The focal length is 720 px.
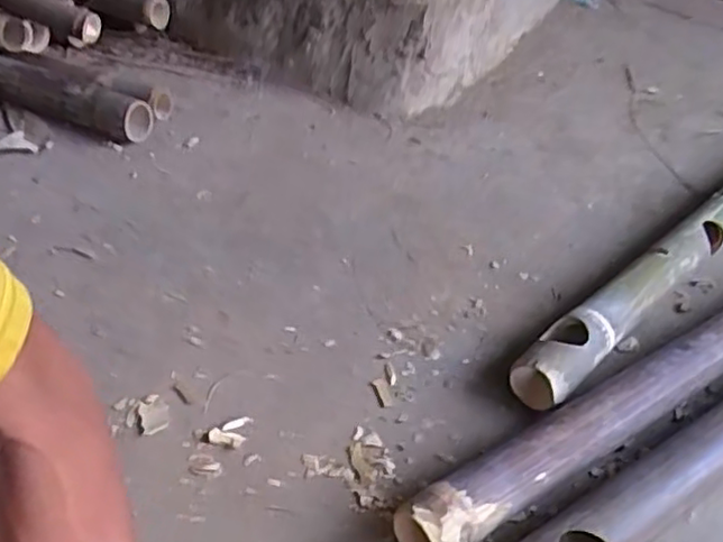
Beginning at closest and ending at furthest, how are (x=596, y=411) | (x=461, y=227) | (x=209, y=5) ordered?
(x=596, y=411) < (x=461, y=227) < (x=209, y=5)

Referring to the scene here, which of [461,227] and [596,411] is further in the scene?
[461,227]

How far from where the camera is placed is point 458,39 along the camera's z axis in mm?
1181

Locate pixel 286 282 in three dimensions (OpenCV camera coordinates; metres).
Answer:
(-0.084, 0.015, 0.844)

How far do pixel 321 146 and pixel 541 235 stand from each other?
368 millimetres

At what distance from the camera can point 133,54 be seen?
1.29 m

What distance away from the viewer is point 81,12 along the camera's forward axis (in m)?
1.10

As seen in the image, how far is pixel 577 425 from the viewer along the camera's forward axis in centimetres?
61.7

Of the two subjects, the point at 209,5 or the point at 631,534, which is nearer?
the point at 631,534

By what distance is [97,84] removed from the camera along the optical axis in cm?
106.4

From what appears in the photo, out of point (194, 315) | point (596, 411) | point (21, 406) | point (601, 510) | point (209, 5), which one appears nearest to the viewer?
point (21, 406)

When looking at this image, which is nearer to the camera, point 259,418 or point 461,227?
point 259,418

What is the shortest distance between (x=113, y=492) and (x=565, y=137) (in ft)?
3.30

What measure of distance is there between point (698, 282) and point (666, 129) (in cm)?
41.5

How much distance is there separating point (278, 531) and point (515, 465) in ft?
0.67

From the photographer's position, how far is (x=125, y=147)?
103.6cm

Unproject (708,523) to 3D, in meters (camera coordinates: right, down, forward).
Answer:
(0.308, 0.224, 0.599)

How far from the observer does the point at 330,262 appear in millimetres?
885

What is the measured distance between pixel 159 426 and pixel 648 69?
1120 millimetres

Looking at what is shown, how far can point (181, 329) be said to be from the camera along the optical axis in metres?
0.77

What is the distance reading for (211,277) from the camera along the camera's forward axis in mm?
837

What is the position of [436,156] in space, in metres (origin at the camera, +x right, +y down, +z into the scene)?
(0.117, -0.173, 1.115)

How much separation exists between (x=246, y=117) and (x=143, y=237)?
1.177 feet
